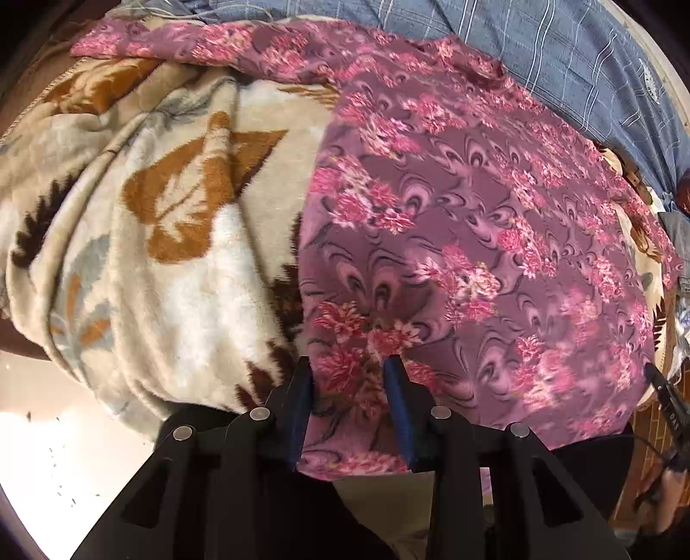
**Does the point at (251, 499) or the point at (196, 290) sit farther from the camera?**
The point at (196, 290)

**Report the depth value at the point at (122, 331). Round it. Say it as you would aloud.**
Thirteen centimetres

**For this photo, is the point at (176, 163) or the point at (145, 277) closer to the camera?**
The point at (145, 277)

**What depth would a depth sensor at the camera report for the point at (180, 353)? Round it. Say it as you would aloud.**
Fourteen centimetres

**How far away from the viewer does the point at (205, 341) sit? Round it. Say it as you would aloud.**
Fourteen centimetres

